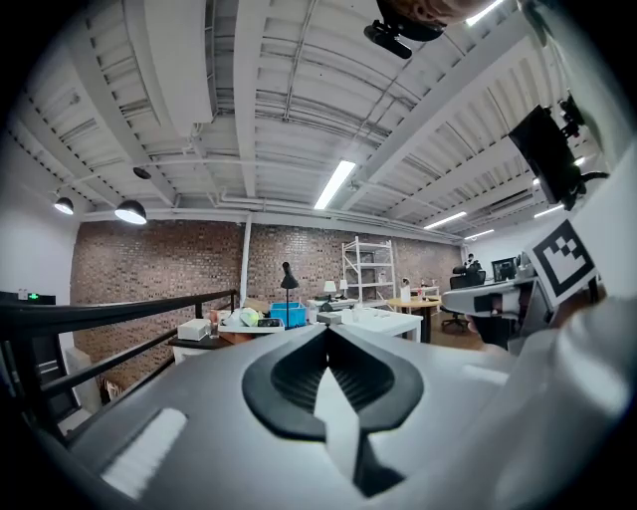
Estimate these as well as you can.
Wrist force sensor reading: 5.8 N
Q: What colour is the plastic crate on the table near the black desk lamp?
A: Blue
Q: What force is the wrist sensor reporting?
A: 5.8 N
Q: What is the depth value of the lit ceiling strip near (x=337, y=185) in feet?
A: 6.4 ft, roughly.
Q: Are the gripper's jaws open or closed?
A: Closed at the tips
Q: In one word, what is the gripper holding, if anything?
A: Nothing
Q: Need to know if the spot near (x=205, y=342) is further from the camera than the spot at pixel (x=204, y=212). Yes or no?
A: no
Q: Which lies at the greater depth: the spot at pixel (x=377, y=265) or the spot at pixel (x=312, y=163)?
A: That's the spot at pixel (x=377, y=265).
